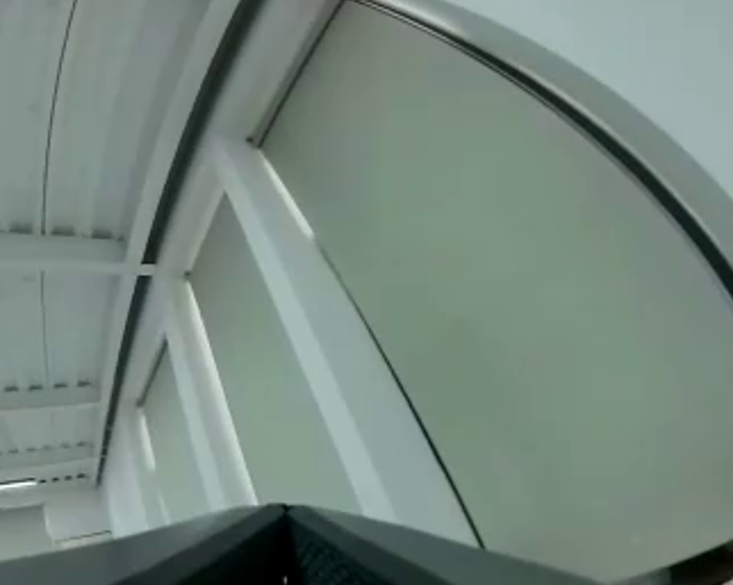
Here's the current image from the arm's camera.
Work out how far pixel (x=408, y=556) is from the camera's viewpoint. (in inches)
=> 2.7 inches
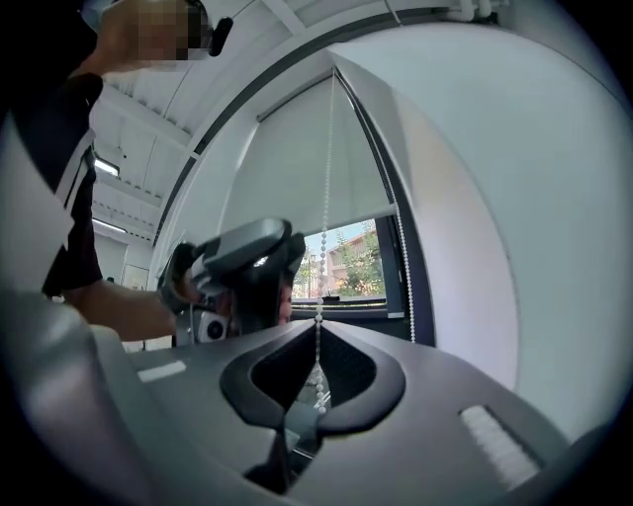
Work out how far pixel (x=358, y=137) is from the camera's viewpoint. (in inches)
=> 15.3 inches
